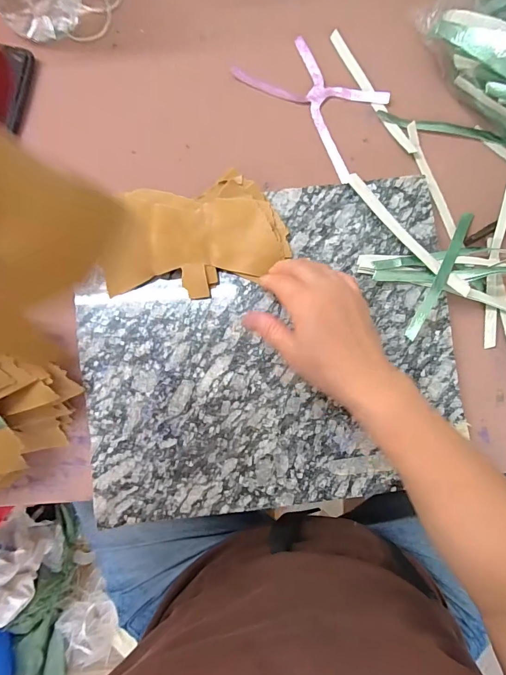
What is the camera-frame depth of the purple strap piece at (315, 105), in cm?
38.3
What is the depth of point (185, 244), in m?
0.329
